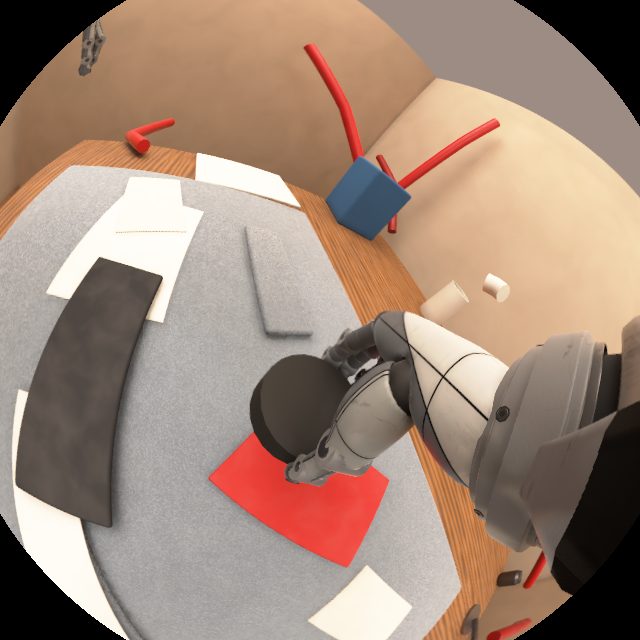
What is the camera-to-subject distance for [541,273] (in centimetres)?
71.7

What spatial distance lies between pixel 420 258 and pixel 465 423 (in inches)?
57.23

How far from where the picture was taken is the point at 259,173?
77.8 centimetres

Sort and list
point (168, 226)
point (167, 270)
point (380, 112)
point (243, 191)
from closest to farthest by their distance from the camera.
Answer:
point (167, 270), point (168, 226), point (243, 191), point (380, 112)

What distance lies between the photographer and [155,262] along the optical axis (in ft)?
0.907

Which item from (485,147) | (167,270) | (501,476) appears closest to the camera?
(501,476)

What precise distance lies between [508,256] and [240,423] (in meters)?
1.335

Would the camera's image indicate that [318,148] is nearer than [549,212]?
No

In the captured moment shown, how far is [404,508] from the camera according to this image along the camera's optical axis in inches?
10.43

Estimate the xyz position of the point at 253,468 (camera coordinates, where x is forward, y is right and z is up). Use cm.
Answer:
(20.5, -7.4, -16.5)

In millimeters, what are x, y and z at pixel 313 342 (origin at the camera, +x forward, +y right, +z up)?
(381, -11, -38)

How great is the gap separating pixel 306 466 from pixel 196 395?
0.173 metres

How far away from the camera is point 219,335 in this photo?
286 mm

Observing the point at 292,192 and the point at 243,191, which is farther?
the point at 292,192

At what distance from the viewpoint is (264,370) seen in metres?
0.296

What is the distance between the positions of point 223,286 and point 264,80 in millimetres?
1715

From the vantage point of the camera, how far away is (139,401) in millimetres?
176

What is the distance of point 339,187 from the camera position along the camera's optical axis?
3.061ft

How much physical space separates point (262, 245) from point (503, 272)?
1.177 m

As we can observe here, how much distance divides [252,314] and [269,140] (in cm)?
174.1

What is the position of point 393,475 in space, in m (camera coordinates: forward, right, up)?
(0.299, 0.122, -0.258)

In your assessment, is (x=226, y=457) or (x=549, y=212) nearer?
(x=226, y=457)

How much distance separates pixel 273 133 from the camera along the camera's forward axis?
1.298m
